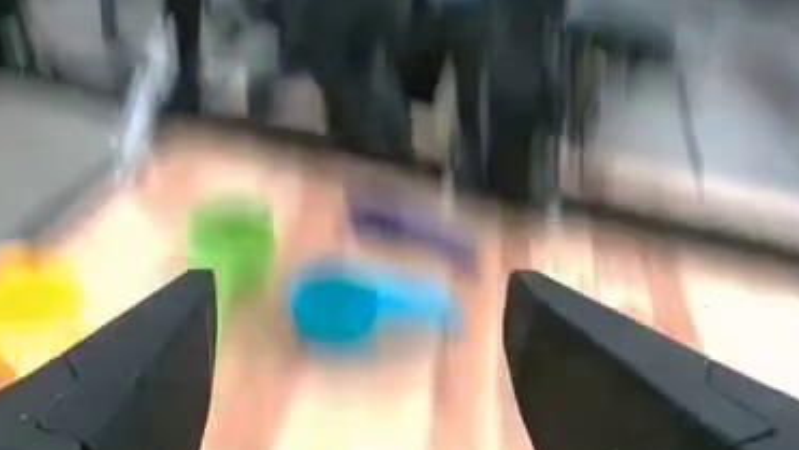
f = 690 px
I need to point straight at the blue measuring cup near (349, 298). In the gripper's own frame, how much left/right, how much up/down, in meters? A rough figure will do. Move the gripper 0.02m right and 0.21m down.
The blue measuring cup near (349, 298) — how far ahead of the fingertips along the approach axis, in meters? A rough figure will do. Around 0.36m forward.
